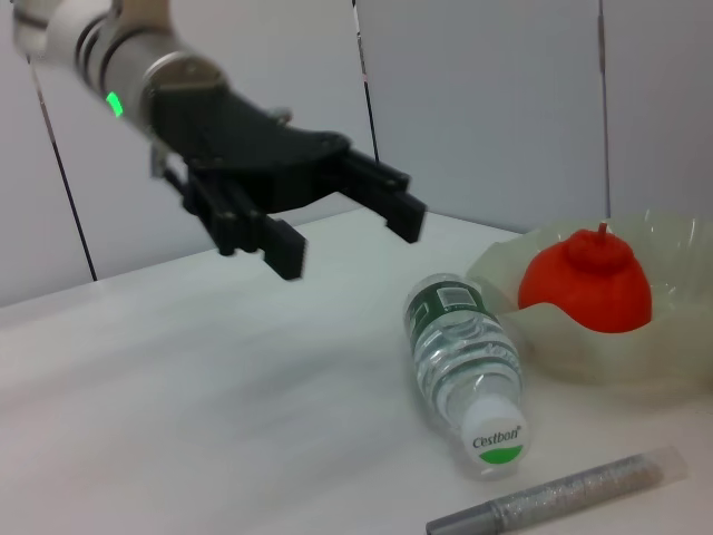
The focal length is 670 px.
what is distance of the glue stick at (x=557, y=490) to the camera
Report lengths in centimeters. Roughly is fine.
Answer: 31 centimeters.
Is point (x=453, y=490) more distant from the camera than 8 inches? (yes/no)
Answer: Yes.
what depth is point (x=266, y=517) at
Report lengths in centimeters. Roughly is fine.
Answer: 34 centimeters.
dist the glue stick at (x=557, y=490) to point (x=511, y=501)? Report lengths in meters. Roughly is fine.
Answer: 0.02 meters.
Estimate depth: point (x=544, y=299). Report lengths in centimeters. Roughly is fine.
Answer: 46 centimeters.
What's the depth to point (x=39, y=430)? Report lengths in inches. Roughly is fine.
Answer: 19 inches.
